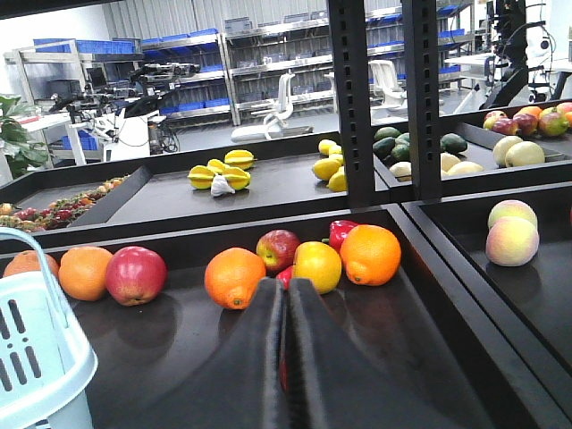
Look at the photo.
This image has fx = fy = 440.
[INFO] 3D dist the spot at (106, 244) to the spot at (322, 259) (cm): 43.0
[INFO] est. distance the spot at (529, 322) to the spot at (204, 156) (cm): 129.2
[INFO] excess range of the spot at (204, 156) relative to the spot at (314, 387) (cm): 153.7
